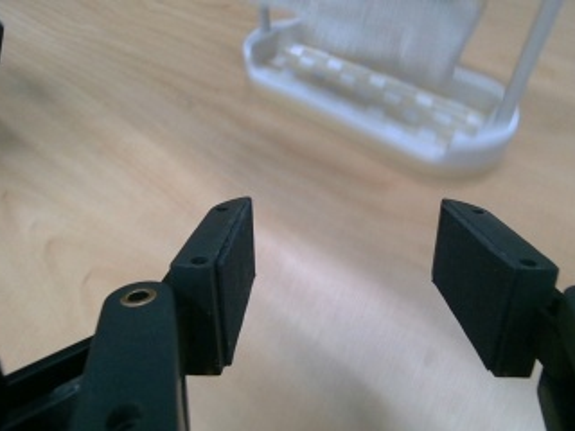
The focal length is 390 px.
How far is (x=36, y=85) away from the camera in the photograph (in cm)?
26.5

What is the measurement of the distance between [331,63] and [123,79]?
139 mm

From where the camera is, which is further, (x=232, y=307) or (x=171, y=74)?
(x=171, y=74)

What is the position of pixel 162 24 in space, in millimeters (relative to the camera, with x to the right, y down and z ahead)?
(-99, -153, 317)

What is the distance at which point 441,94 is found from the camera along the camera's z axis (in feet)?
0.718

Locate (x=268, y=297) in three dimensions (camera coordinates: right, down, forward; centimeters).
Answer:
(-0.7, 3.3, 15.8)

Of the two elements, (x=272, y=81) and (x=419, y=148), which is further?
(x=272, y=81)

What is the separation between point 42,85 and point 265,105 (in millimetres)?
150

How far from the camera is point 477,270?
0.272 feet

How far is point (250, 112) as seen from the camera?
0.238 metres

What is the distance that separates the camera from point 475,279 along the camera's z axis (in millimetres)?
84

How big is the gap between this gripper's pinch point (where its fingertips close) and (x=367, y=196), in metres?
0.083

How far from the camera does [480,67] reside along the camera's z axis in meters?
0.262

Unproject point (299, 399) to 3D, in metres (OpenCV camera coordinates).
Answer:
(0.004, 0.063, 0.133)

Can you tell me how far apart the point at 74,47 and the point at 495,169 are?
0.300 m

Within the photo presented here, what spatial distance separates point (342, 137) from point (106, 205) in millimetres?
126

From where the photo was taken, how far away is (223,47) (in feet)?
0.948

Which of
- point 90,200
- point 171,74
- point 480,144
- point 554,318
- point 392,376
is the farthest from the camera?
point 171,74

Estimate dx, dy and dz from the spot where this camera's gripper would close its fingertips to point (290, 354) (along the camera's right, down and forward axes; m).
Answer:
(-0.015, 0.043, 0.031)

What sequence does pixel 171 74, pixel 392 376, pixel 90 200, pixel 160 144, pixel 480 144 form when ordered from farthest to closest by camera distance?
1. pixel 171 74
2. pixel 160 144
3. pixel 90 200
4. pixel 480 144
5. pixel 392 376

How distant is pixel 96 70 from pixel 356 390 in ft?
0.865

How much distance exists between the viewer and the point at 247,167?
207mm

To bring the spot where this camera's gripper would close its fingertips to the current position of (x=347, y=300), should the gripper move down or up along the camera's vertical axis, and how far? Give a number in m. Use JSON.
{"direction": "down", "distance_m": 0.026}

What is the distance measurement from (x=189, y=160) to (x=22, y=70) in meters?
0.160

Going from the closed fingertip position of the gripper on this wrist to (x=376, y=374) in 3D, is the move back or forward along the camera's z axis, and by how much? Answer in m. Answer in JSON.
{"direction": "forward", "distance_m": 0.025}

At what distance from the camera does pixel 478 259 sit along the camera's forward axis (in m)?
0.082

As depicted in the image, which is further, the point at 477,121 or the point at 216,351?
the point at 477,121
